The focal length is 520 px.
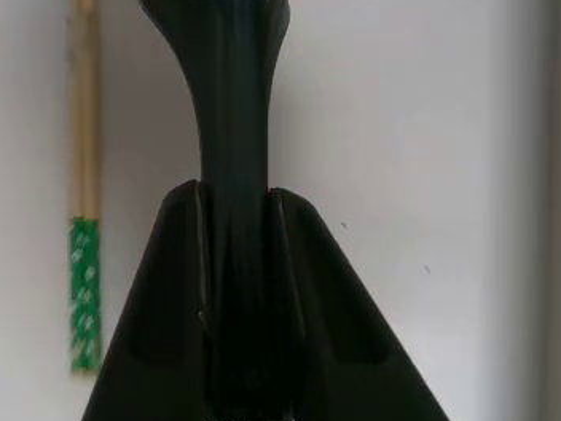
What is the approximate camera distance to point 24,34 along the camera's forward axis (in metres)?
0.241

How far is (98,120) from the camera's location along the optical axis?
0.799ft

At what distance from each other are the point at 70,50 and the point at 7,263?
0.110 m

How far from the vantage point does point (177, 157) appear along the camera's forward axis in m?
0.249

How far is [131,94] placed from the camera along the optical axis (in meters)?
0.249

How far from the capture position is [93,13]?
0.810ft

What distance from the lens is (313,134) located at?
259 millimetres

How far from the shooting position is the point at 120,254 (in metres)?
0.242

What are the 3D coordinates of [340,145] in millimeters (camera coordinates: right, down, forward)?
(27, -31, 261)

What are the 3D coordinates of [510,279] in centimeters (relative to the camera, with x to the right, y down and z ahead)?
(10.8, 3.3, 26.8)

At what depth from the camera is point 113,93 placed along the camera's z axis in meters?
0.247

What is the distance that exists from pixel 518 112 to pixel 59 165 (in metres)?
0.225

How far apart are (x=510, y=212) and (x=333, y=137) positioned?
3.65 inches

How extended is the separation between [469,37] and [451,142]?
0.175ft
